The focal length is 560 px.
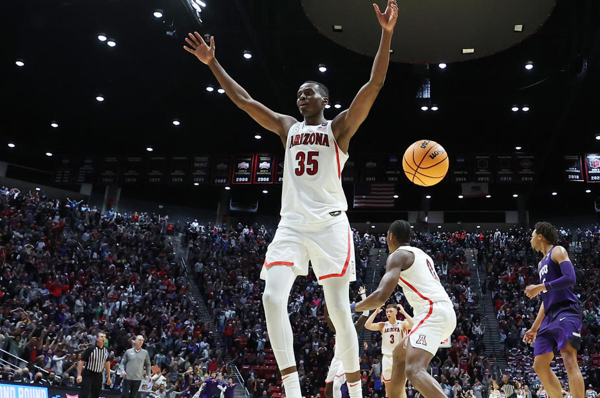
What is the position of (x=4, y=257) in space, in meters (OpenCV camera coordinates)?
(-8.85, 1.77, 16.73)

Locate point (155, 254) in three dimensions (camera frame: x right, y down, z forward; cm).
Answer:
(-576, 222, 2218)

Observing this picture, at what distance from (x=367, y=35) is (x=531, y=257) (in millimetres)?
17317

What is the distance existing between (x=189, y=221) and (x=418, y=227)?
11934mm

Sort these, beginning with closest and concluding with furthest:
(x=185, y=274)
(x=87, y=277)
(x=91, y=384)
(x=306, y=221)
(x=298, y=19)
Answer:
(x=306, y=221), (x=91, y=384), (x=298, y=19), (x=87, y=277), (x=185, y=274)

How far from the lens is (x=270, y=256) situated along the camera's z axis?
321 cm

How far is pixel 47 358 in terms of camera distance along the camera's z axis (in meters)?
12.8

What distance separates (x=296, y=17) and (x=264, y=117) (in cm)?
1193

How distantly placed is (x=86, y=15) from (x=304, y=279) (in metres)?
11.9

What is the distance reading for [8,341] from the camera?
479 inches

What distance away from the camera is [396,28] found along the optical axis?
26.6ft

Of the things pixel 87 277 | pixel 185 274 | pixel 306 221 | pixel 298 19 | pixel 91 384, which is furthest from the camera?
pixel 185 274

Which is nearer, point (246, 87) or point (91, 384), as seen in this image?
point (91, 384)

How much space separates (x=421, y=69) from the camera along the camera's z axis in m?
15.9

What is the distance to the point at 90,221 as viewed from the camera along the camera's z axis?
22173 mm

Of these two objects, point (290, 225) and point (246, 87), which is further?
point (246, 87)

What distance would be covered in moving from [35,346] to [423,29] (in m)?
10.6

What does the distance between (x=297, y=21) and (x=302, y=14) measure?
1.70 feet

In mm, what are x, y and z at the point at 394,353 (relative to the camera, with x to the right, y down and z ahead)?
(832, 1351, 4838)

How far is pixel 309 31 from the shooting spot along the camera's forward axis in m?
15.2

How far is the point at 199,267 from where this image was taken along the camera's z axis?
2258 centimetres

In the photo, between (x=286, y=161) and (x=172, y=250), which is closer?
(x=286, y=161)

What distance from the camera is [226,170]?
2261 cm
